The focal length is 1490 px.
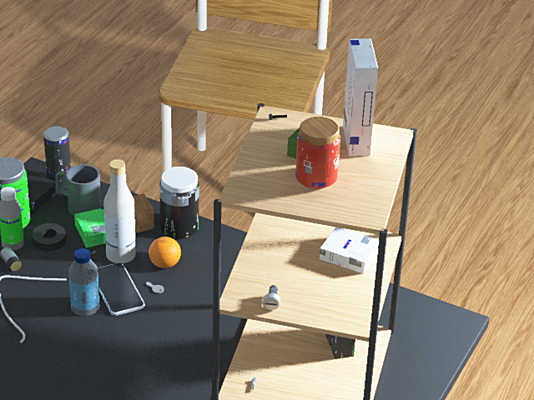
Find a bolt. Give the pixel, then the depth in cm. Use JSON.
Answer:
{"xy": [271, 298], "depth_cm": 256.5}

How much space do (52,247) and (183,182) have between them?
30.2 cm

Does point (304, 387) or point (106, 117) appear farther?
point (106, 117)

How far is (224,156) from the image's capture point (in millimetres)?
4881

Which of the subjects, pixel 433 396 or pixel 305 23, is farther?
pixel 305 23

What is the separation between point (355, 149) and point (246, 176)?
0.195m

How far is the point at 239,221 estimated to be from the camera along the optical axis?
15.140ft

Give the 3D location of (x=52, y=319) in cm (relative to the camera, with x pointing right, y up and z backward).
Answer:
(-41.7, -23.3, -290.8)

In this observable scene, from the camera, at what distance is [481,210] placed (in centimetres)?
469.5

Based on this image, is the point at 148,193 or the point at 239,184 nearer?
the point at 239,184

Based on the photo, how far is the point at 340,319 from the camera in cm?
257.0

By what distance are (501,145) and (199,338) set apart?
2.334 meters

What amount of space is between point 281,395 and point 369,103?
602 mm

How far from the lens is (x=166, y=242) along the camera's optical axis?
3.013m

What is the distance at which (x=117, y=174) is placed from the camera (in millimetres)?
2927

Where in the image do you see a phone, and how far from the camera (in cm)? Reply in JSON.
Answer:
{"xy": [118, 289], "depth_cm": 297.1}

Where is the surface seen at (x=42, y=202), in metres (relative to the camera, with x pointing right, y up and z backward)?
(-0.478, -0.004, -3.185)

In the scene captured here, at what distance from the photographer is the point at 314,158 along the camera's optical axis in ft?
7.966

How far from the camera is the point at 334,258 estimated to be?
8.785 ft
